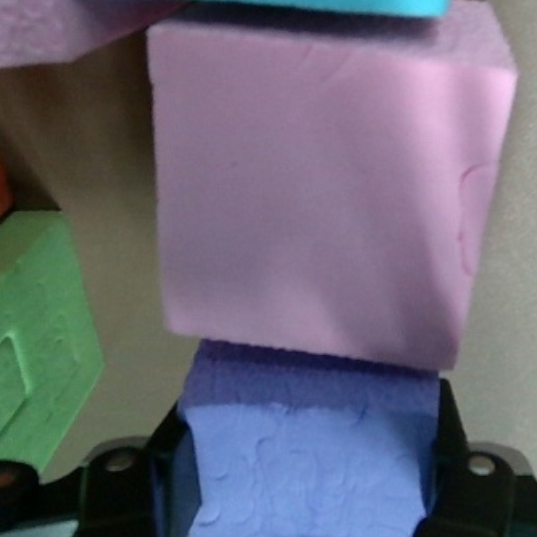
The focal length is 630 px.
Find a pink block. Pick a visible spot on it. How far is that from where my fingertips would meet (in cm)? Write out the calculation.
Where the fingertips would meet: at (320, 428), depth ≈ 16.4 cm
Pink block: at (331, 144), depth ≈ 10.4 cm
Forward = object depth − fingertip depth = 10.4 − 16.4 = -6.0 cm
Right of the fingertips ≈ 0.6 cm
Down from the fingertips ≈ -7.0 cm
Distance = √(forward² + right² + down²) = √((-6.0)² + 0.6² + (-7.0)²) = 9.2 cm
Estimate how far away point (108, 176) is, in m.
0.179
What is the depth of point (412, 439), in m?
0.128
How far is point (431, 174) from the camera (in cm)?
10.4
